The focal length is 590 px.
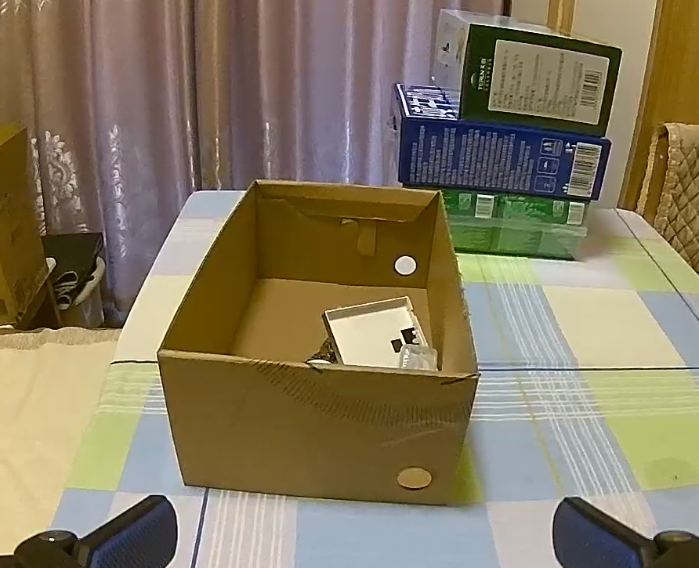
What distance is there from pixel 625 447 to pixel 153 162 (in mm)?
1616

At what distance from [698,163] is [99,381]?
110.9cm

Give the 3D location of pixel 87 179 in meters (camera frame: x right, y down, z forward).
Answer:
(-0.846, -0.359, 1.751)

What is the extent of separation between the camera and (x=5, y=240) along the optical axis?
1.12 metres

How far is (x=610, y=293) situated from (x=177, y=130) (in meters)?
1.37

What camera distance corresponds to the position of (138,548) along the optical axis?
10.5 cm

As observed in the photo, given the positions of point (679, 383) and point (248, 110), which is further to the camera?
point (248, 110)

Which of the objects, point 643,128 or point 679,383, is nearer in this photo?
point 679,383

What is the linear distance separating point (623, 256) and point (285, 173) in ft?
3.83

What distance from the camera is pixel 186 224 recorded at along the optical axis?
842 mm

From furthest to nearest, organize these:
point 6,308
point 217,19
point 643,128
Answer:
point 217,19 > point 6,308 > point 643,128

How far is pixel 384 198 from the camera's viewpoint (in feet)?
2.12

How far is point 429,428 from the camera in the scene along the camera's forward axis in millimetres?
381

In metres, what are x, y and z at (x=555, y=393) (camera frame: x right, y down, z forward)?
(0.205, 0.106, 0.549)

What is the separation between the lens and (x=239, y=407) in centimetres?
38.2

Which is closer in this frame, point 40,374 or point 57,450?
point 57,450

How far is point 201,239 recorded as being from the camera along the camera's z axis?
2.623 ft

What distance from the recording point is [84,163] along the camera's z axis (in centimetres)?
171.9

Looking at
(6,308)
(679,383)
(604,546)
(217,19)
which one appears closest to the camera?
(604,546)

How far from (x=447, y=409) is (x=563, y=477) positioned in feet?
0.53

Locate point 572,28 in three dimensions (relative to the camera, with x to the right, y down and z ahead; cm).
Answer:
(47.8, -57.5, 113.6)

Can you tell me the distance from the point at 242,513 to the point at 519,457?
237mm

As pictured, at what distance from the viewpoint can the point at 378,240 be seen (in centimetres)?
67.1
